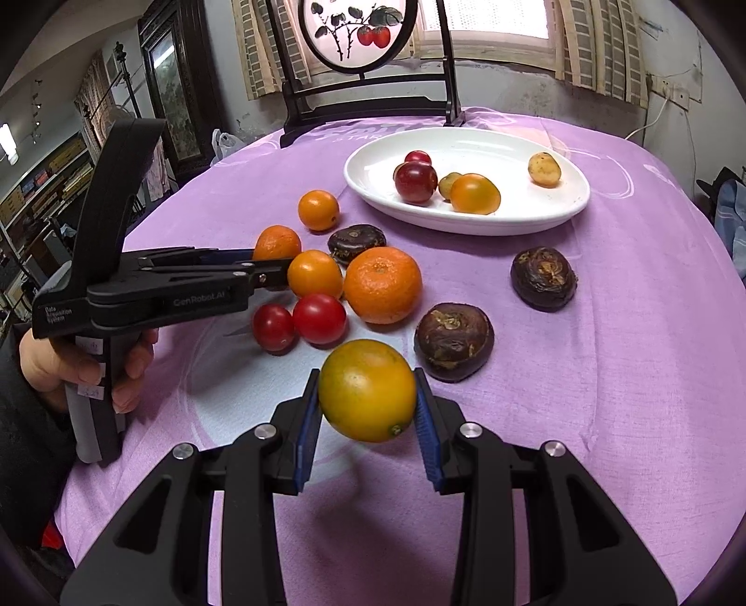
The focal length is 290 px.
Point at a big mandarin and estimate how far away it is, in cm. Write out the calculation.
Position in the image: (382, 278)
Edge pixels: (344, 285), (422, 285)
Apparent size = 422 - 344 = 78 px
Real size: about 4.4 cm
Depth = focal length * real size / apparent size = 290 * 4.4 / 78 = 16.4 cm
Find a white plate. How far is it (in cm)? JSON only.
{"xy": [369, 173], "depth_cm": 29.2}
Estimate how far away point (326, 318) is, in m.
0.155
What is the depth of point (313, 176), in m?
0.345
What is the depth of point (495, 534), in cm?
3.9
